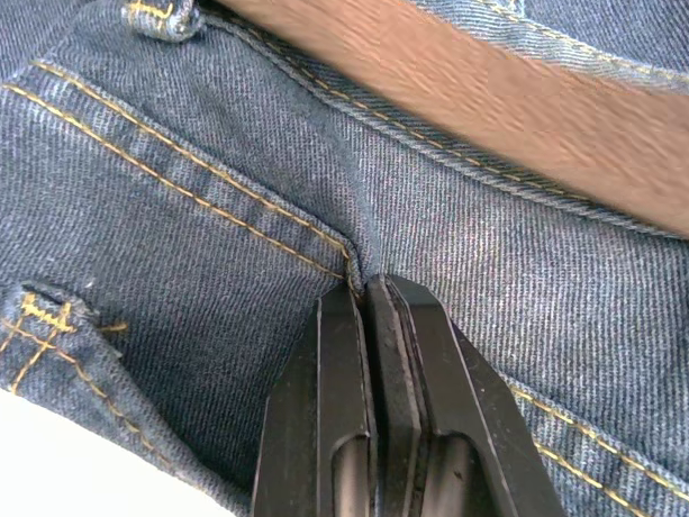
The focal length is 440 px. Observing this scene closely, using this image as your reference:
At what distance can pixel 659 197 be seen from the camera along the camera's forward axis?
8.7 cm

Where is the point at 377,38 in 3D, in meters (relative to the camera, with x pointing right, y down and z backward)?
(0.007, -0.046, -0.091)

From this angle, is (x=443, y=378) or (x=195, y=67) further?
(x=195, y=67)

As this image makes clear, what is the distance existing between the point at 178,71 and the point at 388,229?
0.058 m

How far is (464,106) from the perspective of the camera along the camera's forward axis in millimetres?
91

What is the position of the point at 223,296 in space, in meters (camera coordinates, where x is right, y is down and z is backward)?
(-0.026, 0.008, -0.093)

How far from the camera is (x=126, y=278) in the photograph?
0.293 feet

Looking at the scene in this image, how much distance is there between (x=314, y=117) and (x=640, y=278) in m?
0.080

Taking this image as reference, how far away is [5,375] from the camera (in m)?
0.079

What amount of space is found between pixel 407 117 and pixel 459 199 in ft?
0.073

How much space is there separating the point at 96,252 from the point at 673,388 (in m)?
0.119

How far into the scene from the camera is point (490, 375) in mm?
65

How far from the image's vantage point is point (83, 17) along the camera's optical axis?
0.094m

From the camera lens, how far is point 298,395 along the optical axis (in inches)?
2.43

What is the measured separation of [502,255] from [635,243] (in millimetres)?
29

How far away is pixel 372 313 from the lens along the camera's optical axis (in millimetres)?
80

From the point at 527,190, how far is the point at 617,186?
0.058 ft

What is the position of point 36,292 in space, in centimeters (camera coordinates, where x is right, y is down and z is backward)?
(-6.0, 0.7, -8.5)

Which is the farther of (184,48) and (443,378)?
(184,48)

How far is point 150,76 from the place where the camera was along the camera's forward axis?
0.310 feet

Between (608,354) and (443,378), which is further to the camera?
(608,354)
